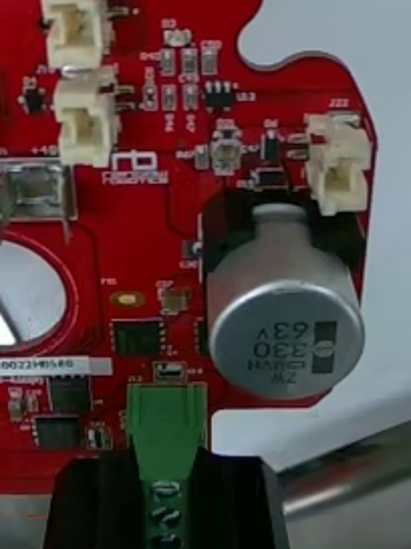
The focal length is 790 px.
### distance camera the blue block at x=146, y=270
I don't see any blue block in this image.

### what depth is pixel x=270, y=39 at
0.14 m, roughly.

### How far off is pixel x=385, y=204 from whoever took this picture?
0.17 m, roughly.

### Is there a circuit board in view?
yep

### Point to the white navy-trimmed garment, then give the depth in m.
I can't find the white navy-trimmed garment in this picture.

